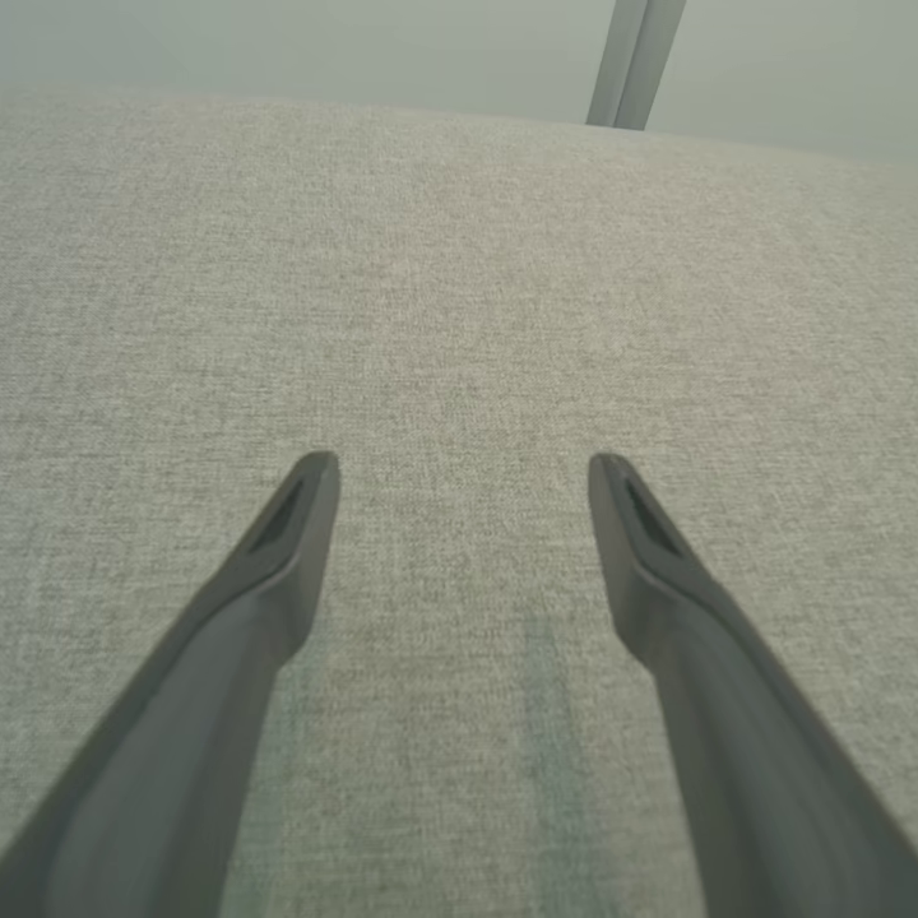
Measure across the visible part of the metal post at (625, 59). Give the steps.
Real span ≈ 6.6 cm
Endpoints: (602, 53), (664, 69)
Apparent span = √((664 - 602)² + (69 - 53)²) = 64 px
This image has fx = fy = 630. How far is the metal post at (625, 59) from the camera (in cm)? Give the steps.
Depth = focal length × real span / apparent span = 630 × 6.6 / 64 = 65.0 cm
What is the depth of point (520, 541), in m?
0.14
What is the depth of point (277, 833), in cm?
10.1
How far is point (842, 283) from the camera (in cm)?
23.9
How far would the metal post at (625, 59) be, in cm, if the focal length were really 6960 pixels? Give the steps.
Depth = focal length × real span / apparent span = 6960 × 6.6 / 64 = 717.8 cm
